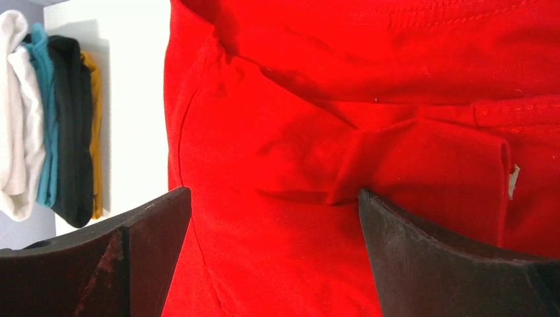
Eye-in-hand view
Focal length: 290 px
Comparing how far the spot at (300, 92) and the spot at (233, 294) are from the camera, the farther is the spot at (233, 294).
Of the two, the spot at (104, 72) and the spot at (354, 231), the farther is the spot at (104, 72).
In the comparison between the spot at (331, 269) and the spot at (35, 284), the closer to the camera is the spot at (35, 284).
The spot at (47, 102) is at a depth of 332 millimeters.
The actual distance between the spot at (300, 92) and the spot at (35, 284) is close to 138 millimeters.
